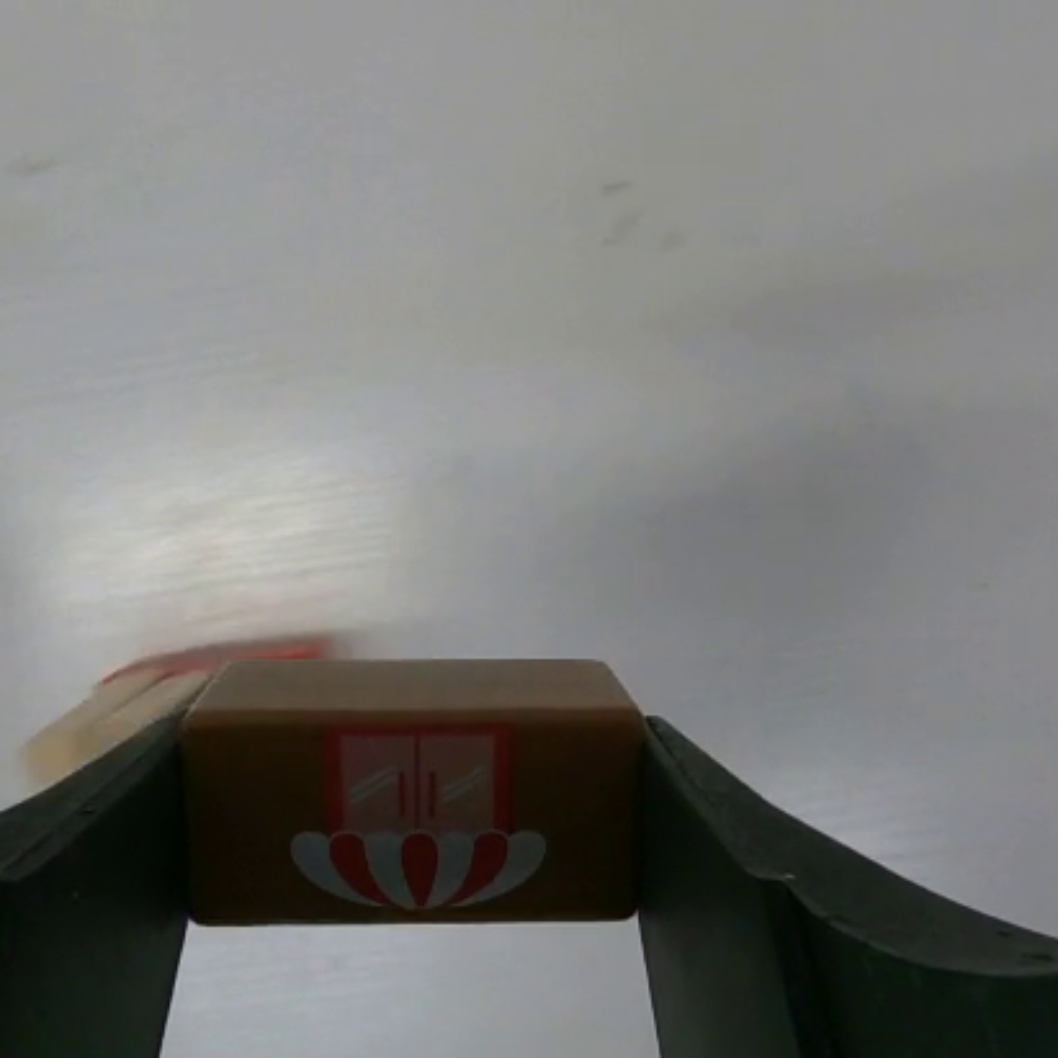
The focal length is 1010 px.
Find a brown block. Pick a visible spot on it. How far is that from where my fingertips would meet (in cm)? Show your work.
Where the fingertips would meet: at (415, 740), depth ≈ 14.9 cm
Brown block: at (361, 791), depth ≈ 12.6 cm
Forward = object depth − fingertip depth = 12.6 − 14.9 = -2.3 cm
Right of the fingertips ≈ -0.6 cm
Down from the fingertips ≈ 0.4 cm
Straight-line distance = √(forward² + right² + down²) = √((-2.3)² + (-0.6)² + 0.4²) = 2.4 cm
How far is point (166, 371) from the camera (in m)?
0.296
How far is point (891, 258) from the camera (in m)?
0.284
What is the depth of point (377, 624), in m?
0.304
